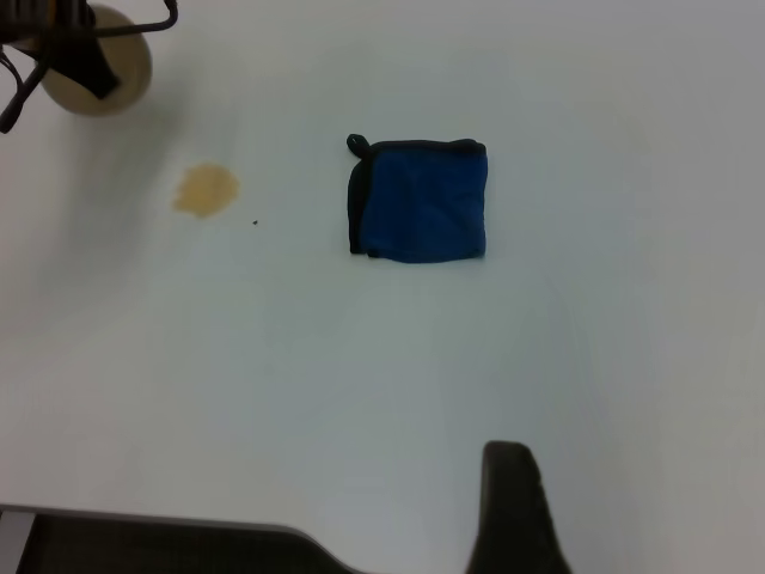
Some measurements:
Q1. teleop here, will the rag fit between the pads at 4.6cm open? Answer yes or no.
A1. no

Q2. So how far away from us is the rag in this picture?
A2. 57.7cm

